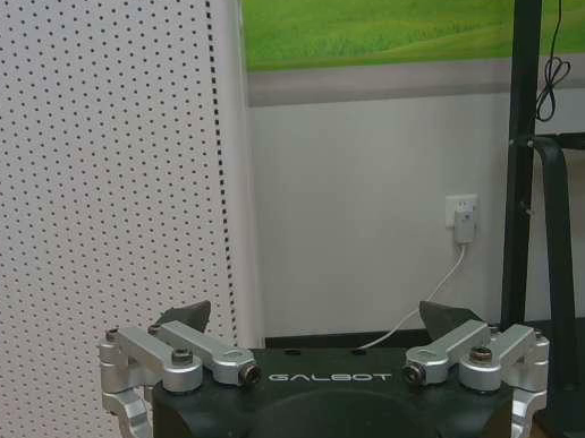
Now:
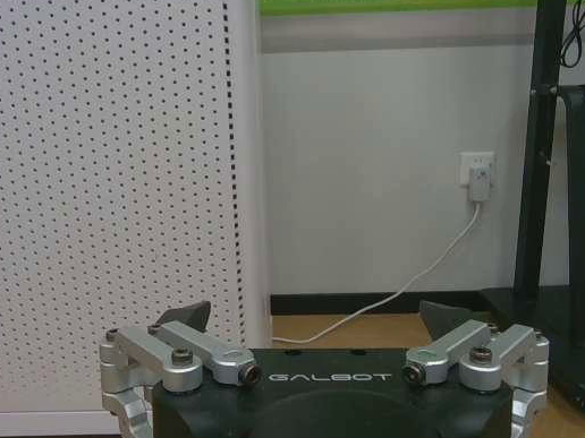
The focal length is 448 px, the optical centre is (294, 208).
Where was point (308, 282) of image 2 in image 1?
[302, 324]
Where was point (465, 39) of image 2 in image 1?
[445, 89]
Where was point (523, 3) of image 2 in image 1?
[499, 55]
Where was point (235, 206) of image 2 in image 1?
[230, 285]
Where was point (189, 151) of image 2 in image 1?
[185, 235]
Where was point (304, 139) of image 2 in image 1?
[293, 188]
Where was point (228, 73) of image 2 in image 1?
[220, 162]
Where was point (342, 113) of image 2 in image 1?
[330, 162]
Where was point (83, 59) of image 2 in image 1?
[80, 153]
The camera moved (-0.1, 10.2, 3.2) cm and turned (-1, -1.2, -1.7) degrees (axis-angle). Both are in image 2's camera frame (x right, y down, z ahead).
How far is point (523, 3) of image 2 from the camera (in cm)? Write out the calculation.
Match in image 1: (499, 55)
Lens distortion: small
Corrected for the turn = (499, 55) rotated by (1, 1.2, 1.7) degrees = (516, 51)
Disparity in y = 51 - 3 = 48 px
Pixels from centre = 51 - 208 = -157 px
Depth = (focal length · move down - pixels from centre · move ahead) / disparity = (448 · 10.2 - (-157) · 3.2) / 48 = (4569.6 - (-502.4)) / 48 = 5072 / 48 = 105.7 cm
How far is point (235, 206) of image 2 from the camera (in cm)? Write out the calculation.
Match in image 1: (230, 285)
Lens distortion: small
Corrected for the turn = (230, 285) rotated by (1, 1.2, 1.7) degrees = (238, 275)
Disparity in y = 275 - 206 = 69 px
Pixels from centre = 275 - 208 = 67 px
Depth = (focal length · move down - pixels from centre · move ahead) / disparity = (448 · 10.2 - 67 · 3.2) / 69 = (4569.6 - 214.4) / 69 = 4355.2 / 69 = 63.1 cm
